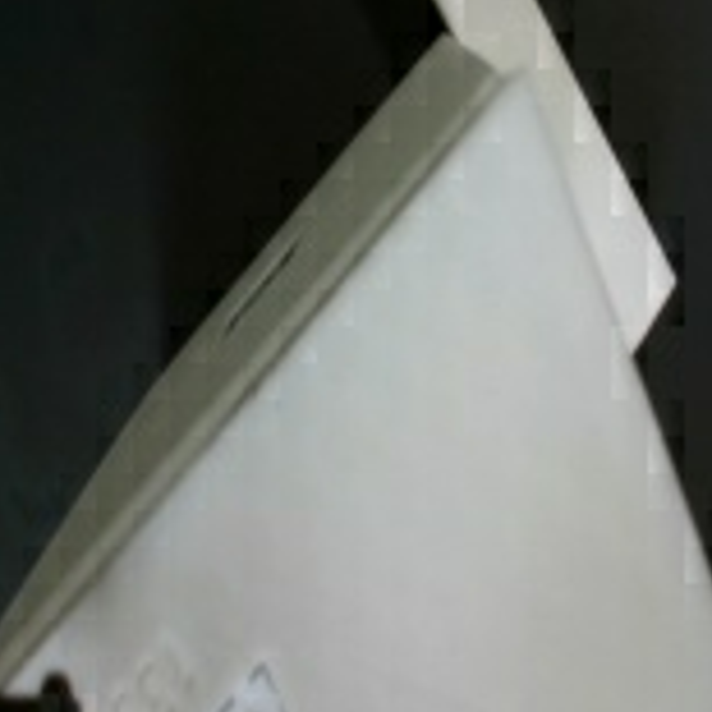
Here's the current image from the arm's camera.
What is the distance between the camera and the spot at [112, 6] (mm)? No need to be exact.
243mm.
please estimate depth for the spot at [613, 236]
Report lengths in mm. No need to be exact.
219mm.
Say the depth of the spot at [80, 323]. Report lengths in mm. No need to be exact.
259mm.
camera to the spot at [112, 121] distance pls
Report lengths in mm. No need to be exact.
248mm.
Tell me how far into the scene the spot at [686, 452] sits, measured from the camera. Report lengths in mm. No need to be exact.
255mm.
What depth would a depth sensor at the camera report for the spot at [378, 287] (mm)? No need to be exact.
83mm.
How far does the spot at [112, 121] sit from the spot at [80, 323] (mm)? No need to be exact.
42mm.
